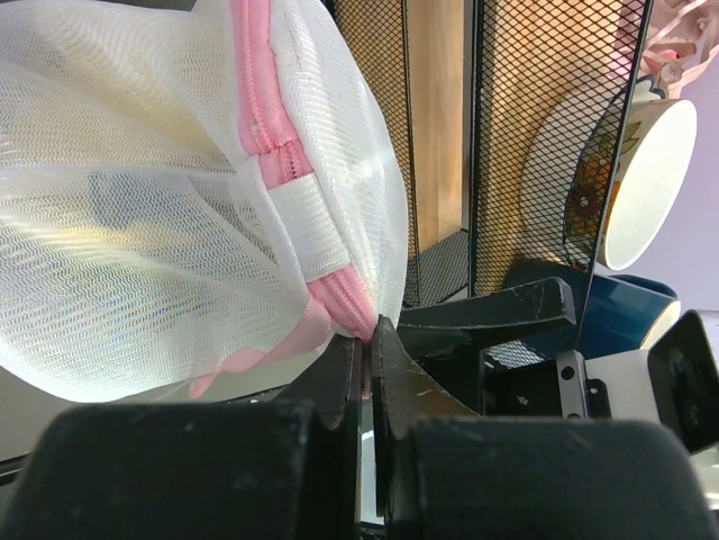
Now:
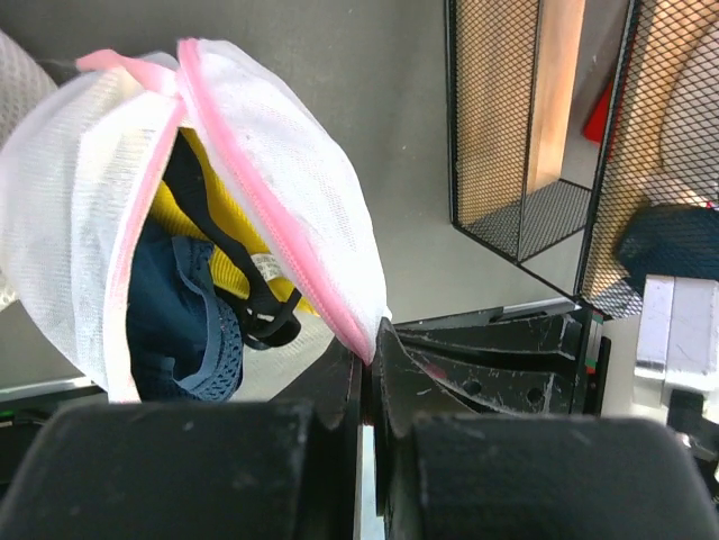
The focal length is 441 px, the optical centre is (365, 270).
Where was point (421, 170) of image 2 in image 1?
hidden
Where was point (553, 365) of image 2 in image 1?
hidden
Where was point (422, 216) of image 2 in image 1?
hidden
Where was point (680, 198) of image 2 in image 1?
[543, 254]
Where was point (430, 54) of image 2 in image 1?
hidden
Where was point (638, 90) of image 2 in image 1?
[491, 170]
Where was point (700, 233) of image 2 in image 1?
hidden
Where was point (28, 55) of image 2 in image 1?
out of view
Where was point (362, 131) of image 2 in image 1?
hidden
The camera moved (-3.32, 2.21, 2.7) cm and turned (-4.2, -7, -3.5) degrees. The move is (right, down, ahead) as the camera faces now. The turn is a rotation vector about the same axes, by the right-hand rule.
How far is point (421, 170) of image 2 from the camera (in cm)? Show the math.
Match in image 1: hidden, so can't triangulate
Depth by eye ≈ 41.1 cm
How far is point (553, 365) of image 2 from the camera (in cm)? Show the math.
Match in image 1: hidden, so can't triangulate
Depth by eye ≈ 20.2 cm
